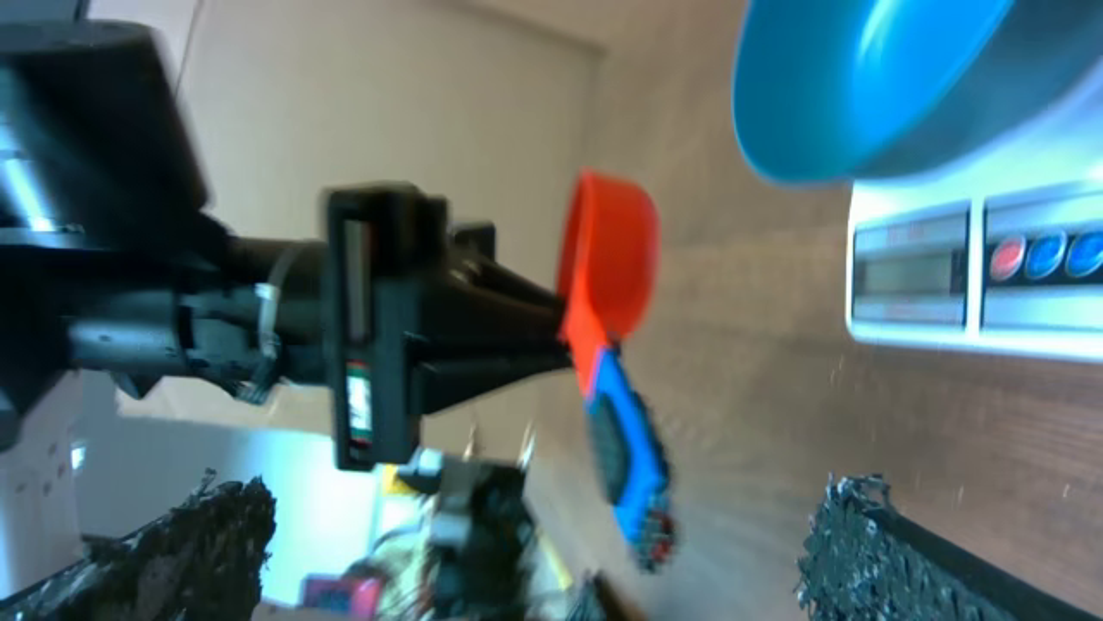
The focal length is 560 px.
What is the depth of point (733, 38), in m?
0.531
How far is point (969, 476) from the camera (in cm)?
24.9
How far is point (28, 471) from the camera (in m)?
0.235
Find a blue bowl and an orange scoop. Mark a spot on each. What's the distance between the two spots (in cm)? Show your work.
Blue bowl: pixel (883, 83), depth ≈ 28.7 cm
Orange scoop: pixel (610, 238), depth ≈ 17.2 cm
Gap in the image plane ≈ 18.1 cm
Depth gap = 28.7 − 17.2 = 11.5 cm
Straight-line distance = √(gap in the image plane² + depth gap²) = √(18.1² + 11.5²) = 21.4 cm
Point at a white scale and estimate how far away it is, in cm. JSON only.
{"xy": [974, 247], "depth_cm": 24.5}
